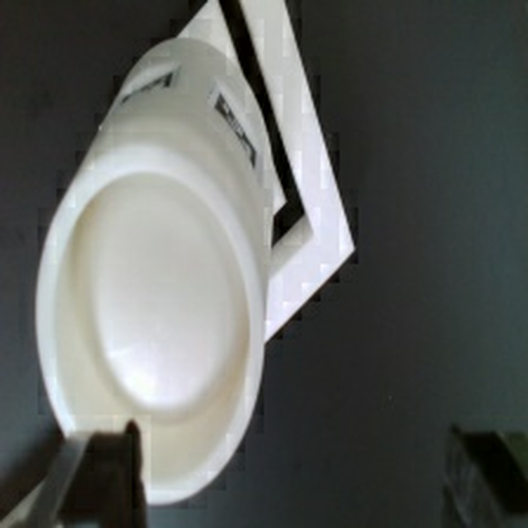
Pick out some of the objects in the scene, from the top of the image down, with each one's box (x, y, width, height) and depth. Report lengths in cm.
white rectangular frame: [182, 0, 172, 339]; 23.8 cm
white cylindrical container: [35, 40, 238, 464]; 11.3 cm

